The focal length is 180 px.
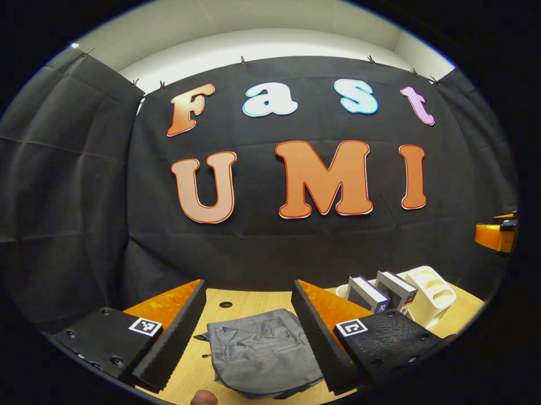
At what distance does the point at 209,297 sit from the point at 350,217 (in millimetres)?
744

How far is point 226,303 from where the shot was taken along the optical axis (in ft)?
2.135

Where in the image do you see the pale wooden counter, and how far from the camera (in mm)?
(248, 301), 671 mm

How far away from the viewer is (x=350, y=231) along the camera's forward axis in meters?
0.678

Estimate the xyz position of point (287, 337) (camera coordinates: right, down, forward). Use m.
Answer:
(0.066, 0.442, 0.379)

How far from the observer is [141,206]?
75.7 cm

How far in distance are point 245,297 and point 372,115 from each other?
1.141m

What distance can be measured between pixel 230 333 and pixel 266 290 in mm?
360

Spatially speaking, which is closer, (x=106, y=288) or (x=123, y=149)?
(x=106, y=288)

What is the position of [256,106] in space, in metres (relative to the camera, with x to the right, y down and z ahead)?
(-0.052, -0.514, 0.730)

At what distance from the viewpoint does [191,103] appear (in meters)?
0.765

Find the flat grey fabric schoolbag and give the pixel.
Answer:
[262,354]

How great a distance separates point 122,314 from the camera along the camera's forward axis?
5.1cm

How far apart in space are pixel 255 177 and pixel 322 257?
0.469m

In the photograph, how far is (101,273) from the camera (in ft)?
1.641

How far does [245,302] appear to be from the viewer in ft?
2.176

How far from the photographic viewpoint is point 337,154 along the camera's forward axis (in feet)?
2.183
